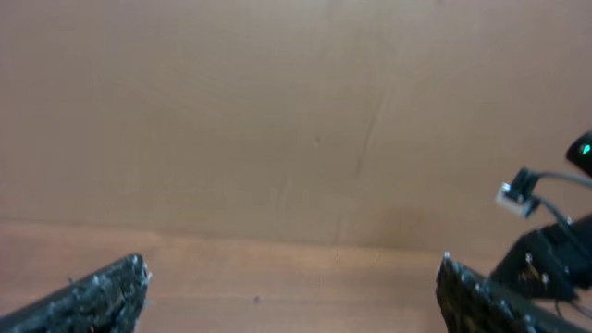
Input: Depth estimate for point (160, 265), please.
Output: 51.2 centimetres
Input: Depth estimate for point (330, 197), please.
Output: 63.6 centimetres
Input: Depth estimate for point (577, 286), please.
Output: 29.6 centimetres
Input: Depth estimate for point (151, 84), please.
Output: 49.8 centimetres
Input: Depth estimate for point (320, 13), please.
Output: 50.1 centimetres
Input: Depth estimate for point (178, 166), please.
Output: 55.6 centimetres
